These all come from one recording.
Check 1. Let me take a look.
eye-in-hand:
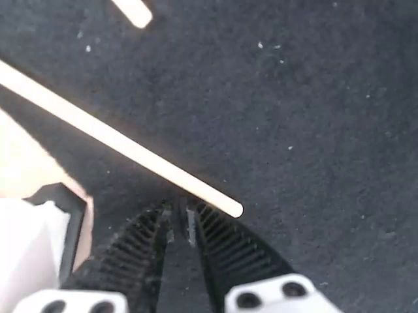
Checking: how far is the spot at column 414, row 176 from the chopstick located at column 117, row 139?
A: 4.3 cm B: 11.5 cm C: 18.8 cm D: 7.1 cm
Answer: B
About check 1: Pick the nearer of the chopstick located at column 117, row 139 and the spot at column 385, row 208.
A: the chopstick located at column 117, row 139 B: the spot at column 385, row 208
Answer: A
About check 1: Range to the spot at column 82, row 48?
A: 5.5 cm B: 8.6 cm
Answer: B
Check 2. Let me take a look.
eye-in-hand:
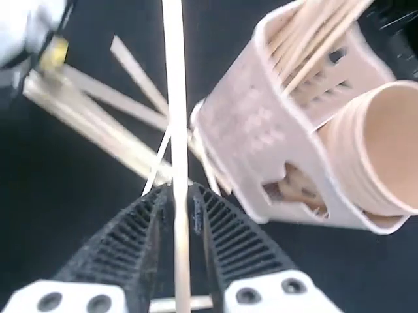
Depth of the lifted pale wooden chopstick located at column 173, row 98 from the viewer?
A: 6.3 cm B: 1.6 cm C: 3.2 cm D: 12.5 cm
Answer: D
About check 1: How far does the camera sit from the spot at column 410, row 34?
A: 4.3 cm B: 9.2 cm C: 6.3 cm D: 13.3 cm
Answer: B
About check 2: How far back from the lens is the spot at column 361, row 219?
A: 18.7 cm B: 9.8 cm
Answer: A
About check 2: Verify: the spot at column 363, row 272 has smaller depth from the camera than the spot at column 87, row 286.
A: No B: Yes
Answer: A
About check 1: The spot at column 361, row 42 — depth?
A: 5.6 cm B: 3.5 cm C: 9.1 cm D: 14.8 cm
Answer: C
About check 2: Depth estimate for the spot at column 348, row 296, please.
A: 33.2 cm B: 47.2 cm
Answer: A
